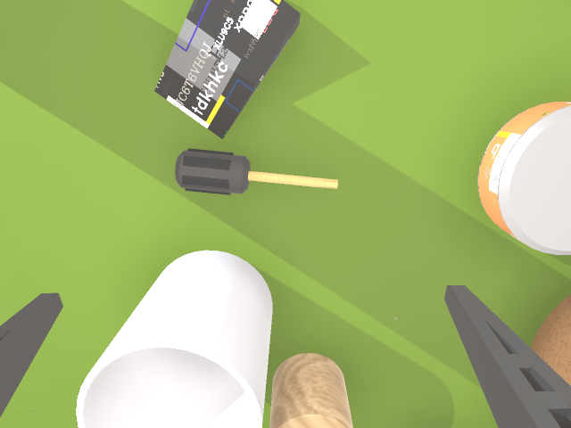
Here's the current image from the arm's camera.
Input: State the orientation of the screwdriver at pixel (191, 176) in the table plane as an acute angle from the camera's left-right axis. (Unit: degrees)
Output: 6°.
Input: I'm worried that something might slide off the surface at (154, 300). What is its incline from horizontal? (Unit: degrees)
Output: 90°.
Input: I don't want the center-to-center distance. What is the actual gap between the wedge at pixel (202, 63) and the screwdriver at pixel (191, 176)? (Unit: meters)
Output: 0.010 meters.
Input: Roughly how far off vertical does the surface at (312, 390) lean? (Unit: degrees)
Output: 0°.
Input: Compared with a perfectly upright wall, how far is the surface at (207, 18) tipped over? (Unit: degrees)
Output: 66°.
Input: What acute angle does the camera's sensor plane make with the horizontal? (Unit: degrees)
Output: 16°.
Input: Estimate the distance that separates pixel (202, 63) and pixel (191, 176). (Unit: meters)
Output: 0.062 meters.
